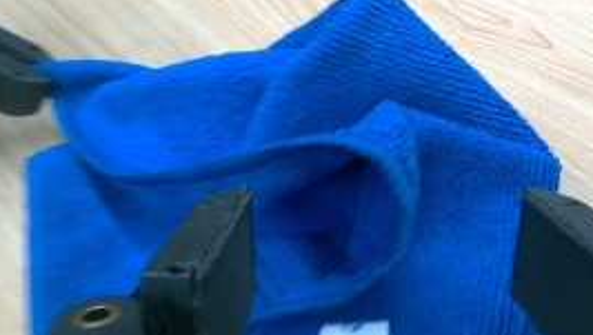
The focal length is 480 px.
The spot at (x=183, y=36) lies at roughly 26 cm from the camera.
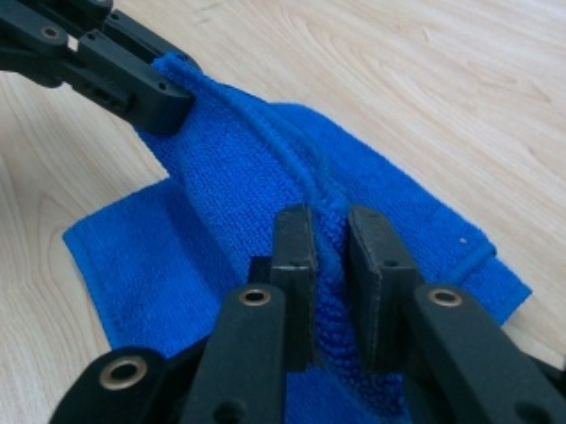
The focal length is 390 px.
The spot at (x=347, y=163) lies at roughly 20 cm from the camera.
